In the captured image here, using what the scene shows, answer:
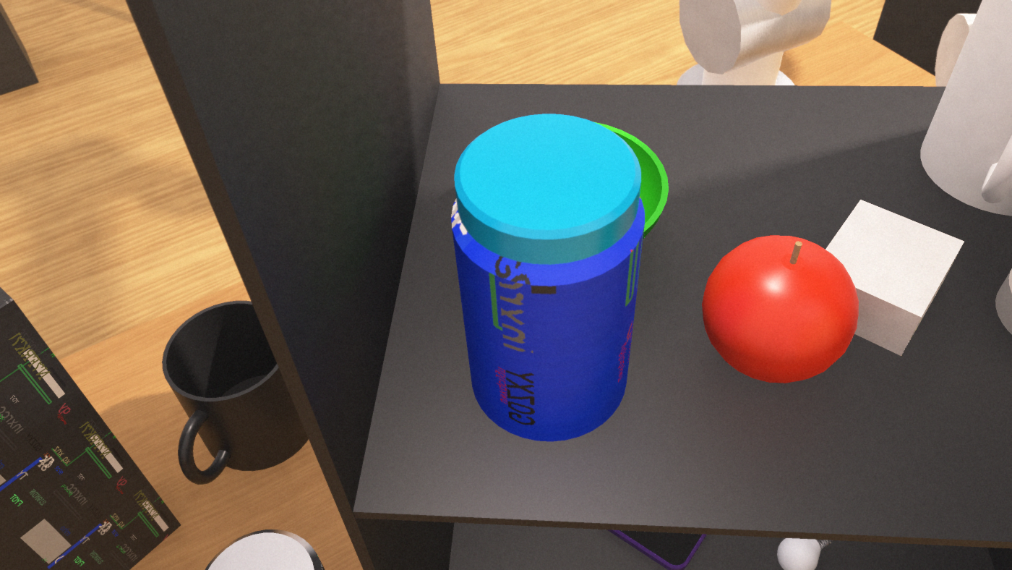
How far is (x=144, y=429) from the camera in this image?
0.69 metres

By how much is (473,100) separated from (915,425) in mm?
290

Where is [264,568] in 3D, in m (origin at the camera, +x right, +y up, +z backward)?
(-0.141, -0.165, -0.490)

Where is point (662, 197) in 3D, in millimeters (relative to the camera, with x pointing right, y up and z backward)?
(72, 40, -389)

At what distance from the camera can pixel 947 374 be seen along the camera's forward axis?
1.155ft

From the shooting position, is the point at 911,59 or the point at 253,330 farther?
the point at 911,59

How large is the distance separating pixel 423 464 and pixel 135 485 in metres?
0.33

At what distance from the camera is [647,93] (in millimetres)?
488

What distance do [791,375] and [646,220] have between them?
0.11 metres

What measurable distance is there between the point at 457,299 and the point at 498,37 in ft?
6.30

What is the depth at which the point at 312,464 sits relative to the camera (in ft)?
2.16

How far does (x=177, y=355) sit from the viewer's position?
24.81 inches

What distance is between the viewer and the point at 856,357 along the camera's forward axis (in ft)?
1.18

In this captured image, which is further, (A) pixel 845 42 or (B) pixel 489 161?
(A) pixel 845 42

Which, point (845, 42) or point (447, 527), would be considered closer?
point (447, 527)

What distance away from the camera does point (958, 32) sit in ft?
2.28

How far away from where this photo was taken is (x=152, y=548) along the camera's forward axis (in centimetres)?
61.6
